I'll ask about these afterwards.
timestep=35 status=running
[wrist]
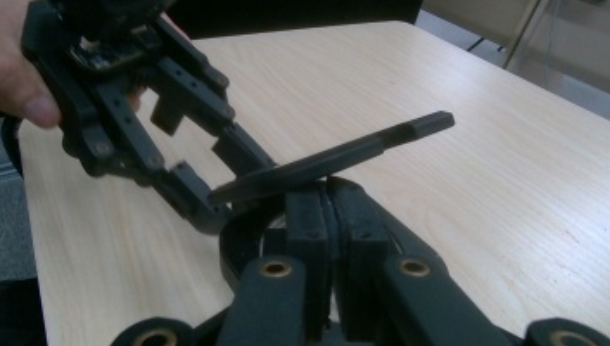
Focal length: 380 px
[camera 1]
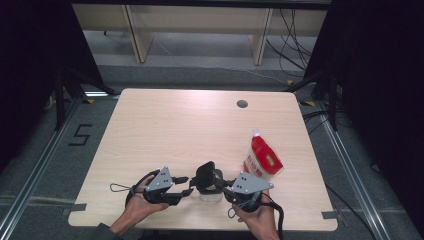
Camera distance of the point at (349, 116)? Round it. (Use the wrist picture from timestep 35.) 15 inches
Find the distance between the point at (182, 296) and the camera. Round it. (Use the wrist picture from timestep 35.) 8 inches
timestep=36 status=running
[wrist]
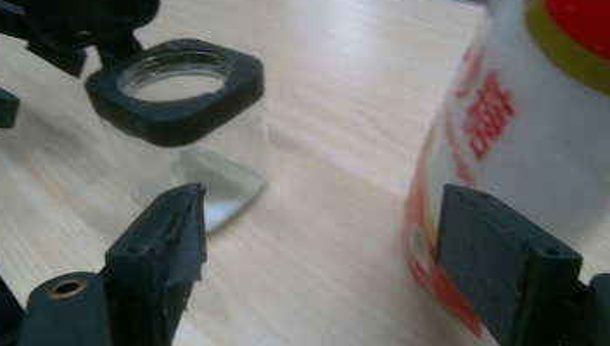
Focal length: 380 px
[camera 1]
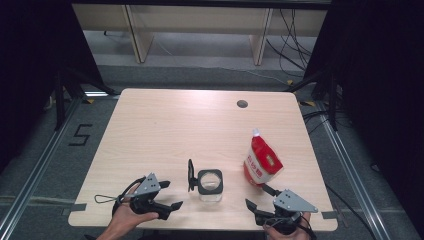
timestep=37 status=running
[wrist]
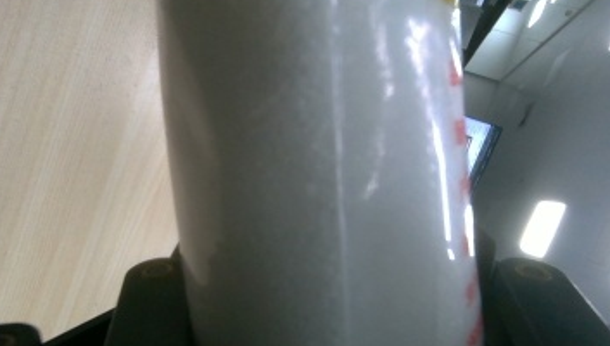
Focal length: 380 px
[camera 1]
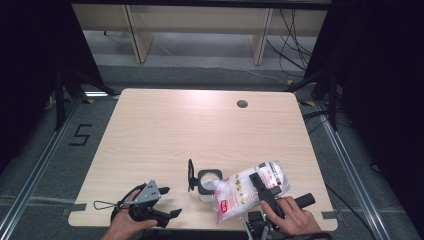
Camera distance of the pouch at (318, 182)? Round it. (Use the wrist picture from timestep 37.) 2 inches
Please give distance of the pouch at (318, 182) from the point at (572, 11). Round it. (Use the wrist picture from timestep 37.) 191 inches
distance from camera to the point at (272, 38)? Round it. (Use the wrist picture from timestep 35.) 21 inches
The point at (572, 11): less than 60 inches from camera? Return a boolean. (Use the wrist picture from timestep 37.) false
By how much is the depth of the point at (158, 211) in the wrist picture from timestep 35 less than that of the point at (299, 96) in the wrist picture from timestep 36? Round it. 3 inches
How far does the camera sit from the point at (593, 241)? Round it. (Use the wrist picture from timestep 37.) 115 inches
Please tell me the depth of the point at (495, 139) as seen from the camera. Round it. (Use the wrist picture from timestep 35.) 16 inches
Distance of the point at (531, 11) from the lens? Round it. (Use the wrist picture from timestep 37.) 162 inches
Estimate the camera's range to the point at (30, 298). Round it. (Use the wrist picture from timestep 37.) 9 inches
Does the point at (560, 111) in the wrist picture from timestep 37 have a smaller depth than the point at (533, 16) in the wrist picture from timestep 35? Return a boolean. false
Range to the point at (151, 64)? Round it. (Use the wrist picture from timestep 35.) 8 inches
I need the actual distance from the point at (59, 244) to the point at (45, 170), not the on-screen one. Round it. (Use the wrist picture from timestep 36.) 3 inches
